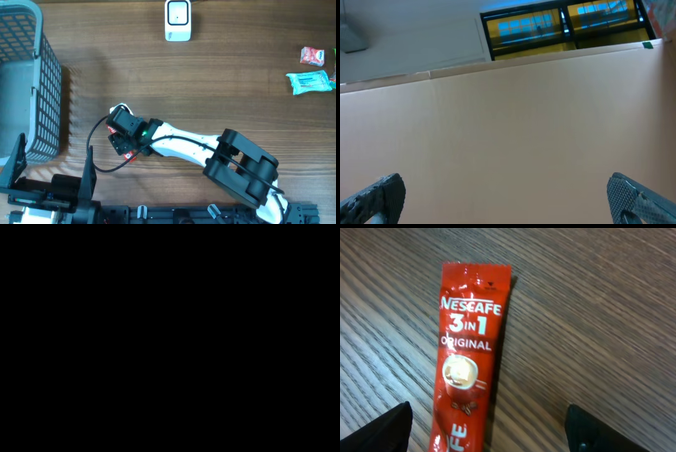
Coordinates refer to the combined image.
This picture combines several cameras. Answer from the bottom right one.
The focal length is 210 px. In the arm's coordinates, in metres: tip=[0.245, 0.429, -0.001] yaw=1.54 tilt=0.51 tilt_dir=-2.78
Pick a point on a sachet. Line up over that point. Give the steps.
Sachet: pixel (468, 351)
Going straight down, the gripper lands at: (492, 408)
Error right in the image ≈ -0.011 m
Error up in the image ≈ 0.029 m
Image right, in the arm's axes = (cos(yaw), sin(yaw)) = (cos(1.54), sin(1.54)) = (0.031, 1.000)
Image up, in the arm's axes = (-sin(yaw), cos(yaw)) = (-1.000, 0.031)
Move = error right · image right + error up · image up = -0.011 · (0.031, 1.000) + 0.029 · (-1.000, 0.031) = (-0.029, -0.010) m
Goal = tip + move = (0.245, 0.429) + (-0.029, -0.010) = (0.216, 0.419) m
Length of the move = √((-0.029)² + (-0.010)²) = 0.031 m
Already lined up (within 0.02 m)? 0.031 ≥ 0.02, so no
